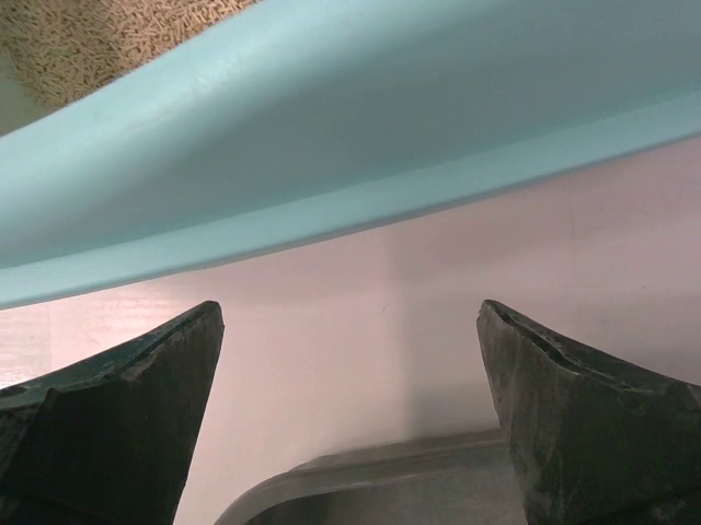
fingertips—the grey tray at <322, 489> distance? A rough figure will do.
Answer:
8cm
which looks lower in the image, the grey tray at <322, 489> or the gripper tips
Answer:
the grey tray at <322, 489>
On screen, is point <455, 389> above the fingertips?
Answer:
no
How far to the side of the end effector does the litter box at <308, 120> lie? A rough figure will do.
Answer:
left by 1cm
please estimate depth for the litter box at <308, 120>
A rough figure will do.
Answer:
10cm
